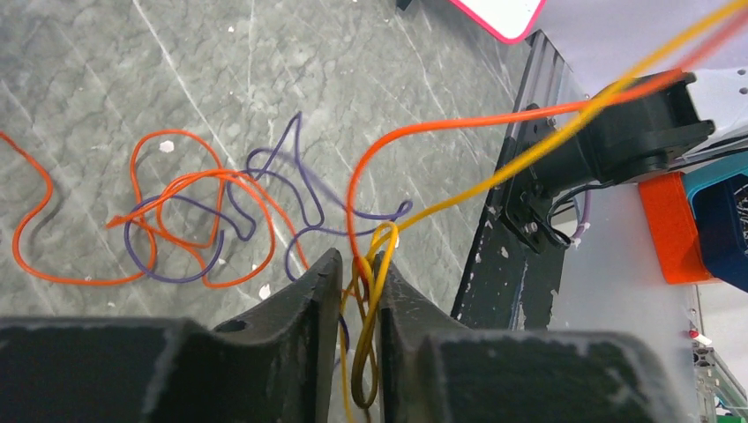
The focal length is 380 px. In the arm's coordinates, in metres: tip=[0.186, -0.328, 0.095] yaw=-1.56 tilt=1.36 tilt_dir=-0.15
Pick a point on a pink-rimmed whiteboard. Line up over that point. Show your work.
Pink-rimmed whiteboard: pixel (504, 17)
Spot straight below the gripper: (270, 294)
Gap right in the image ~ 0.191 m
Gap up in the image ~ 0.302 m
Image right, in the arm's axes = (cos(yaw), sin(yaw)) = (cos(-1.56), sin(-1.56)) = (0.011, -1.000)
Image up, in the arm's axes = (-sin(yaw), cos(yaw)) = (1.000, 0.011)
Move = gap right * image right + gap up * image up = 0.191 * (0.011, -1.000) + 0.302 * (1.000, 0.011) = (0.304, -0.188) m
Target = tip + move = (0.186, -0.328) + (0.304, -0.188) = (0.490, -0.516) m
Length of the move = sqrt(0.304**2 + (-0.188)**2) = 0.357 m
Lined up before the move (within 0.02 m)? 0.357 >= 0.02, so no
